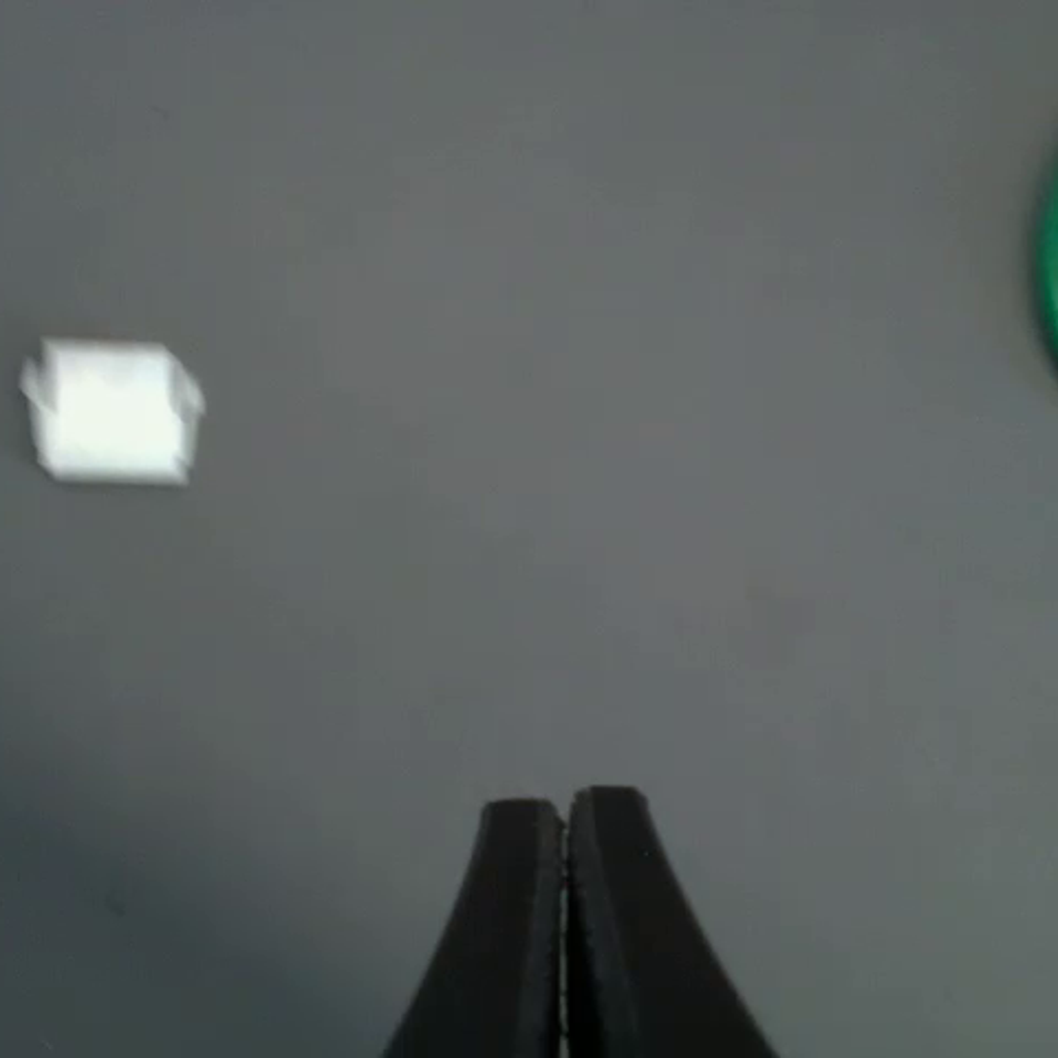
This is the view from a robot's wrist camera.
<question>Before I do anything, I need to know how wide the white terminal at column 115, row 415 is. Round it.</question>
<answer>3 centimeters or so.</answer>
